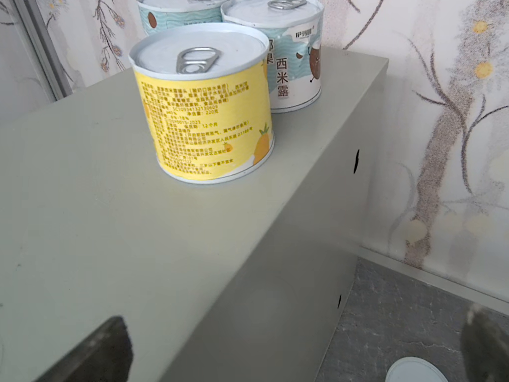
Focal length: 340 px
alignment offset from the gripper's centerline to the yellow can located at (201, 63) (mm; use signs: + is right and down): (-46, -45)
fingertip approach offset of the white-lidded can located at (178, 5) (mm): 212
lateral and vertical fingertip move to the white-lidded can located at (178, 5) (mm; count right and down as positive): (-86, -60)
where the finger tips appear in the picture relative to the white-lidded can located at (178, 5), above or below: below
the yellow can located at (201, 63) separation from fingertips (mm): 127
